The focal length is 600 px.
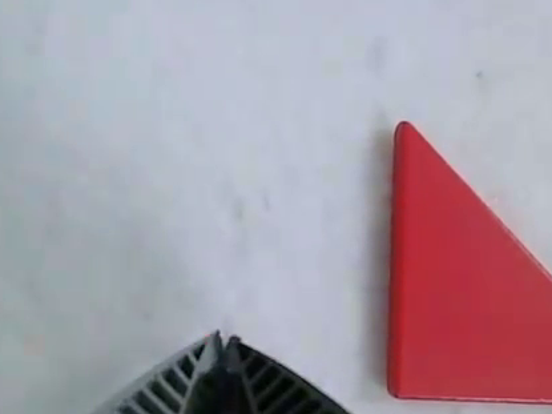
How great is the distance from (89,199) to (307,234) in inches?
2.13

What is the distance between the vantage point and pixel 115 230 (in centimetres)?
14.5

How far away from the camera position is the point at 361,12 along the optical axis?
159 millimetres

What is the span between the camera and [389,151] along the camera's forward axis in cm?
15.4

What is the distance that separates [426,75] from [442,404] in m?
0.082

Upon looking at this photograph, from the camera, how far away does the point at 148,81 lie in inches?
5.96

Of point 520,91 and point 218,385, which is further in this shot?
point 520,91

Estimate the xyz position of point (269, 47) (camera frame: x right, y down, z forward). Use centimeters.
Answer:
(-0.2, -4.0, 15.6)

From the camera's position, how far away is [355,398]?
14.3 centimetres

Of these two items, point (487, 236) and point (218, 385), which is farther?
point (487, 236)

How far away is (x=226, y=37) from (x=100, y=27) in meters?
0.032

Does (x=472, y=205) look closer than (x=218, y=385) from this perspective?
No

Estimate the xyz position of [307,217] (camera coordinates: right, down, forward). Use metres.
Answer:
(0.008, 0.003, 0.149)

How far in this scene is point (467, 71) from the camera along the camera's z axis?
15.9 centimetres

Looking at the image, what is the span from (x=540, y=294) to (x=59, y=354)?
4.51 inches

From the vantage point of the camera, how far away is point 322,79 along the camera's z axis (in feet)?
0.510

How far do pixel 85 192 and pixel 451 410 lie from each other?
10.4cm

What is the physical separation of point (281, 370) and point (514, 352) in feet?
0.203

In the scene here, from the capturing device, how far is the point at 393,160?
0.153 meters

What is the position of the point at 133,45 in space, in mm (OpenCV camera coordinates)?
(-36, -40, 153)

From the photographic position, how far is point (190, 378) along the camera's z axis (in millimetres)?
111
